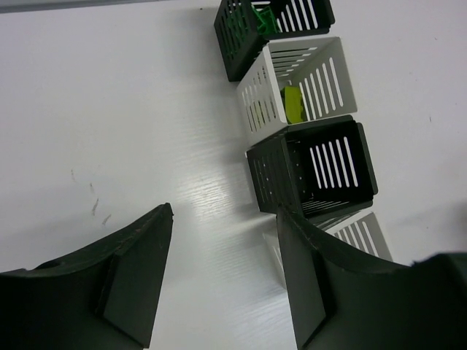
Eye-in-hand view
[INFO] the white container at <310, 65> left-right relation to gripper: right
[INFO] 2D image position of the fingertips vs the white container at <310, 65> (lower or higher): lower
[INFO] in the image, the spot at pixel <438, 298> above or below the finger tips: below
